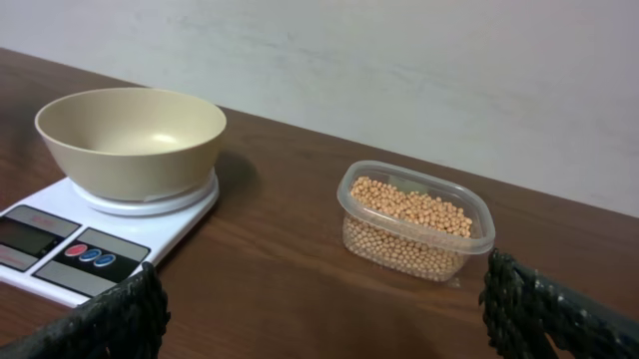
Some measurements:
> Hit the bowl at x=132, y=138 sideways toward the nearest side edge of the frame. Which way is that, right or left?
Left.
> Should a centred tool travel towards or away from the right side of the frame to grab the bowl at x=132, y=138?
Away from.
